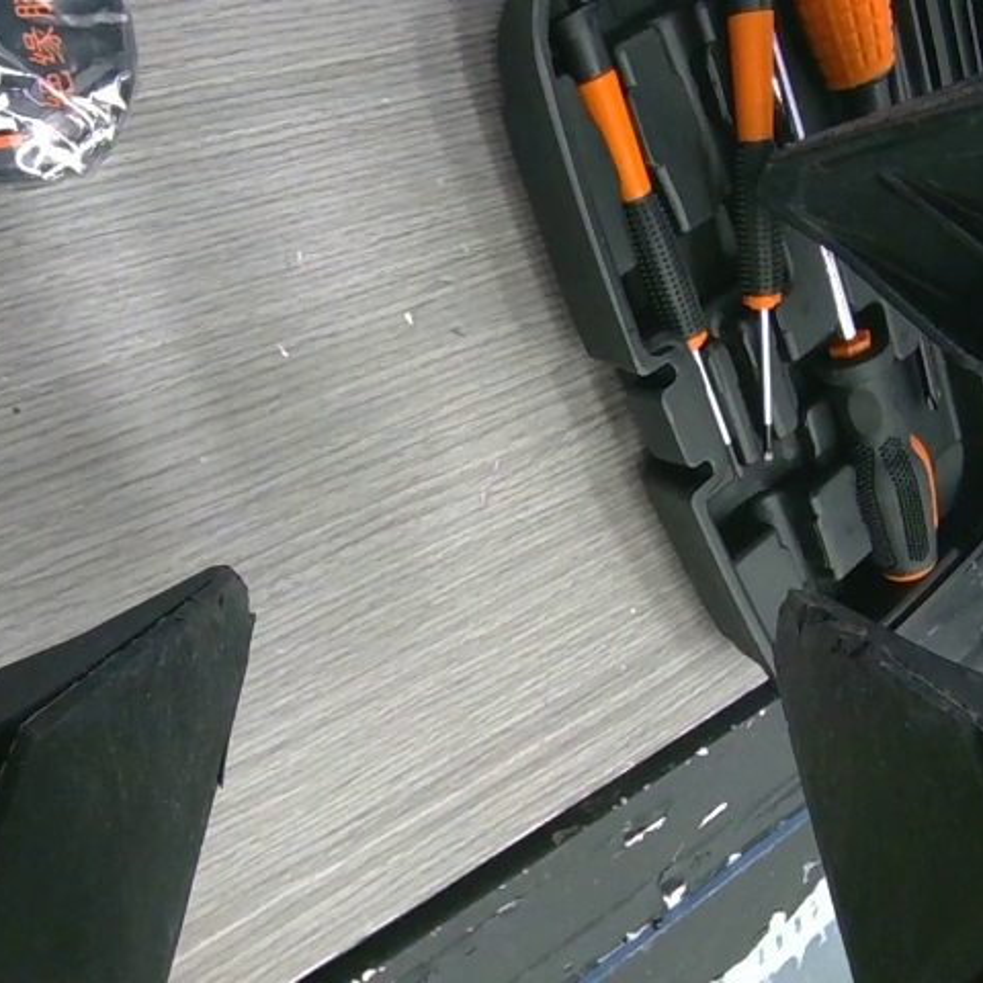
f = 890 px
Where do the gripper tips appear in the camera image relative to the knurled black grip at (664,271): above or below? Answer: In the camera image, the gripper tips are below the knurled black grip at (664,271).
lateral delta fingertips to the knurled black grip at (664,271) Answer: 0.041 metres right or so.
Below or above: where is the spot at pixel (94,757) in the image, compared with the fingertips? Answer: In the image, the spot at pixel (94,757) is below the fingertips.
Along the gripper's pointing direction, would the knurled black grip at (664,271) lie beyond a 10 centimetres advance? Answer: yes
